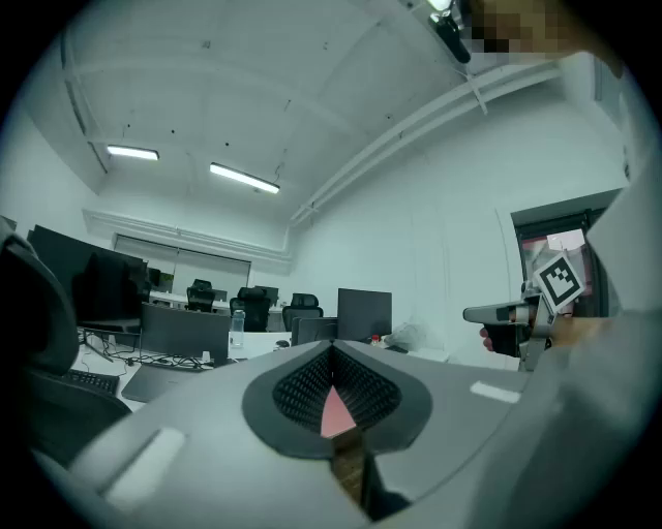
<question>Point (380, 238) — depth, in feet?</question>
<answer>About 6.1 ft</answer>
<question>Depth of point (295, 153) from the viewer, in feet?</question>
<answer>About 7.7 ft</answer>
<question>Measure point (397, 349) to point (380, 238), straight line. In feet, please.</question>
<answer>About 4.2 ft</answer>
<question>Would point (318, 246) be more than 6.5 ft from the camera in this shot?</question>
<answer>Yes</answer>
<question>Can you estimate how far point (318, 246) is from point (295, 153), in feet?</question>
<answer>About 5.9 ft</answer>
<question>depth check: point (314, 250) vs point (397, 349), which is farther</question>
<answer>Point (314, 250)</answer>
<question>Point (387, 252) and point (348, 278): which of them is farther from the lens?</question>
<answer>Point (348, 278)</answer>
